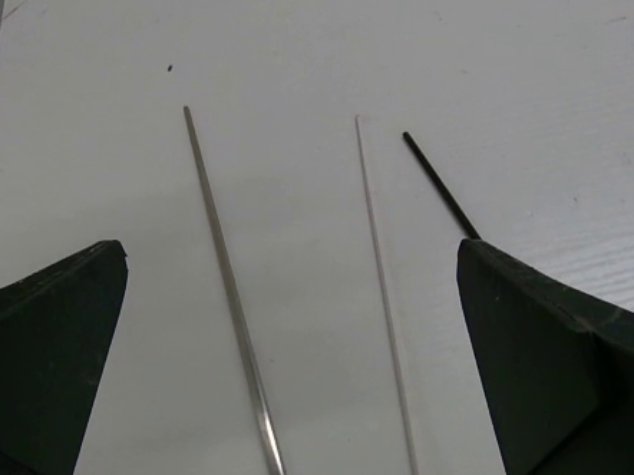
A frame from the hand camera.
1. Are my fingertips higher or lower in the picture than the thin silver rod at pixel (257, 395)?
Higher.
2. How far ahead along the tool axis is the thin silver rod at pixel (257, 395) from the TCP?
9 mm.
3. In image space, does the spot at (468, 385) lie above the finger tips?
No.
